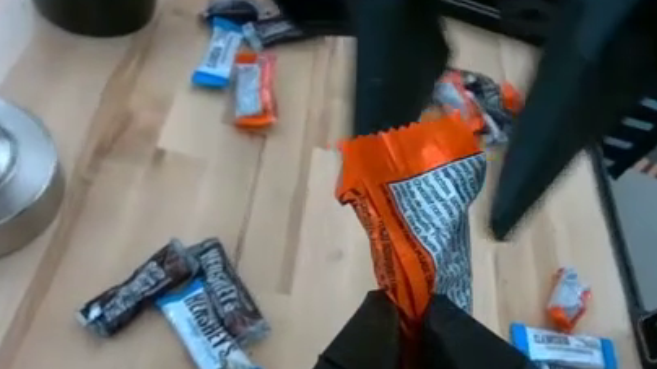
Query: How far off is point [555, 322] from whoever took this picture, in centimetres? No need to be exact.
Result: The depth is 43 cm.
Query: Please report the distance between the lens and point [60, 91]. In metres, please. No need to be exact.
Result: It's roughly 0.46 m from the lens.
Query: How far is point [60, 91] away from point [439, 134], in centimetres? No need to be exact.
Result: That's roughly 43 cm.
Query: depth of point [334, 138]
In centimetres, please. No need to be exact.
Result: Depth: 51 cm.
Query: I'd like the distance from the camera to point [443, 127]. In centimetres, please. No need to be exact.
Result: Roughly 11 cm.
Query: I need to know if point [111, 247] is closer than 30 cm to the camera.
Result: No.
